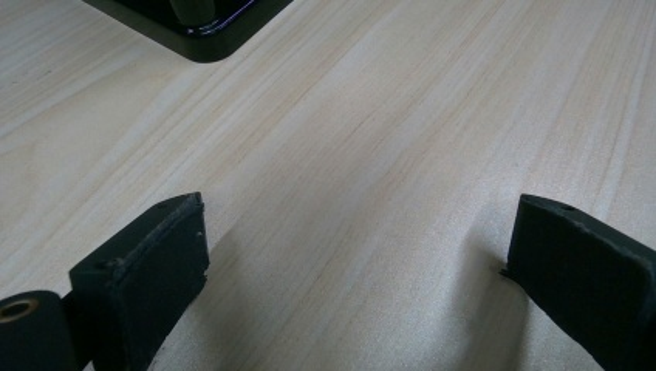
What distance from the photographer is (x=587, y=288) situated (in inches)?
2.62

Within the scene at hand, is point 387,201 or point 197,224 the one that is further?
point 387,201

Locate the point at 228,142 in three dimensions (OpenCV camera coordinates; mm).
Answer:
(-37, -16, 126)

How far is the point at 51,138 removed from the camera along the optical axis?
0.126 metres

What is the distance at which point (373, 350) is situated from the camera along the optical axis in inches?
3.73

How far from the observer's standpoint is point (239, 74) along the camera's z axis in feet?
0.463

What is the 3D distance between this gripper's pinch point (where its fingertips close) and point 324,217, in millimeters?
11

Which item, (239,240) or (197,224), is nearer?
(197,224)

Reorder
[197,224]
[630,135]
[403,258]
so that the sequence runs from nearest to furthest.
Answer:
[197,224] < [403,258] < [630,135]

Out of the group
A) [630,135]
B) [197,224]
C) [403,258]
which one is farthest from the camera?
[630,135]

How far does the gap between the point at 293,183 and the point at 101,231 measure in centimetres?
6.5

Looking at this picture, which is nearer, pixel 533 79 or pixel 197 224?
pixel 197 224

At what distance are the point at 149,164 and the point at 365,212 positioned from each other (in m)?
0.080

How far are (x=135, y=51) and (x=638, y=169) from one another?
0.207 m

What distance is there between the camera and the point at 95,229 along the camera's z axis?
0.362ft

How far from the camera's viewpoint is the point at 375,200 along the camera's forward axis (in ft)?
0.380

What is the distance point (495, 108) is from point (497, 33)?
0.149 ft

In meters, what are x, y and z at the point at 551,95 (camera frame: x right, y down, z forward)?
(0.092, -0.037, 0.137)

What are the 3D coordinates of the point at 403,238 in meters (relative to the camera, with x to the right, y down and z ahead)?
(0.024, 0.017, 0.110)

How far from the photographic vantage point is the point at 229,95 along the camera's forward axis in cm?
13.6

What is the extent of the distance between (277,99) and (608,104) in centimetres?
13.4

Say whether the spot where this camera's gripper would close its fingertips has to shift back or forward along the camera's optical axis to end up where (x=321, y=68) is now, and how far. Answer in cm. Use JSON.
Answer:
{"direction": "forward", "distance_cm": 2.9}

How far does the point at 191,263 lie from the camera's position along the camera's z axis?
0.080m

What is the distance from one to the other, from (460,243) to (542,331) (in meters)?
0.033

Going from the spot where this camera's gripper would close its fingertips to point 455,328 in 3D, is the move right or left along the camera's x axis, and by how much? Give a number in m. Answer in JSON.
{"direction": "right", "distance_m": 0.028}

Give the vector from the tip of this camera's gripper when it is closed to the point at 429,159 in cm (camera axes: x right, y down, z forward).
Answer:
(2.7, -1.7, 1.0)

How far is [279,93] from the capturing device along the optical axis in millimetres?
137
